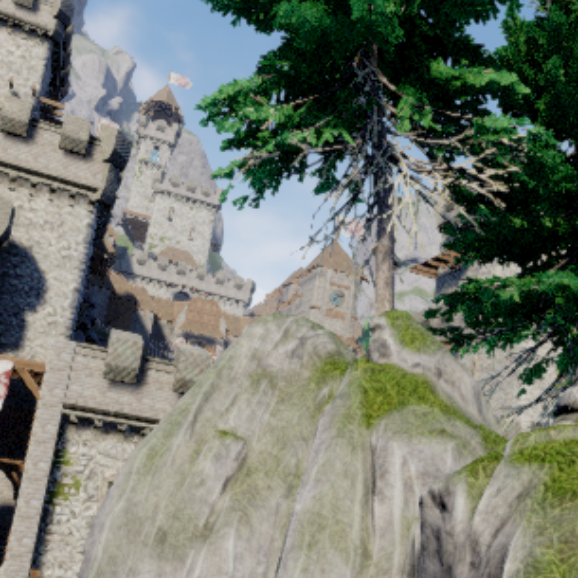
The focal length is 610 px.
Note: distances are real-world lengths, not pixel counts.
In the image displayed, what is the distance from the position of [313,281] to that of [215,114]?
2638 inches

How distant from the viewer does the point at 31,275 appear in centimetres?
3094

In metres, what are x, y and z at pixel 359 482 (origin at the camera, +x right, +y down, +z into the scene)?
(0.51, 1.44, 4.34)

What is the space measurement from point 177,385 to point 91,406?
365 cm

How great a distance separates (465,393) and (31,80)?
47.3 meters

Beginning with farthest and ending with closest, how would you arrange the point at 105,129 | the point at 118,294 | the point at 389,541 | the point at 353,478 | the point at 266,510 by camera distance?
the point at 118,294, the point at 105,129, the point at 266,510, the point at 353,478, the point at 389,541

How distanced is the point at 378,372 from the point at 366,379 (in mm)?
231

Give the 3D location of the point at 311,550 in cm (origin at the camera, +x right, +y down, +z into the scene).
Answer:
(15, 176, 385)

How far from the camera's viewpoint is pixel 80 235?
3238 centimetres

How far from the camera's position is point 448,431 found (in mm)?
4669

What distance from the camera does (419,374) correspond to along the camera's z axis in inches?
234

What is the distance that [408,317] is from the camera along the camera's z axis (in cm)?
687

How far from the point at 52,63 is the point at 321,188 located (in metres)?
43.6

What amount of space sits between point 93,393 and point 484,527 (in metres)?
23.9

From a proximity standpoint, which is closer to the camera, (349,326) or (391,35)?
(391,35)

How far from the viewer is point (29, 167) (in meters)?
31.9

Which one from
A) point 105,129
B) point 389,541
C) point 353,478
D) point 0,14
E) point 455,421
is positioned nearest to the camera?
point 389,541

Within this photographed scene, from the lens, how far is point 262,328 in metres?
7.56

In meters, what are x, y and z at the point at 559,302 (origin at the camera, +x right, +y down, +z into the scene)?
(4.78, 0.33, 11.16)

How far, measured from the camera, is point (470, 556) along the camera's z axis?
2.55 meters

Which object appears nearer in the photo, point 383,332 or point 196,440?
point 196,440

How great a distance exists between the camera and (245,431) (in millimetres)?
6149

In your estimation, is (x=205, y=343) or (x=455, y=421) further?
(x=205, y=343)
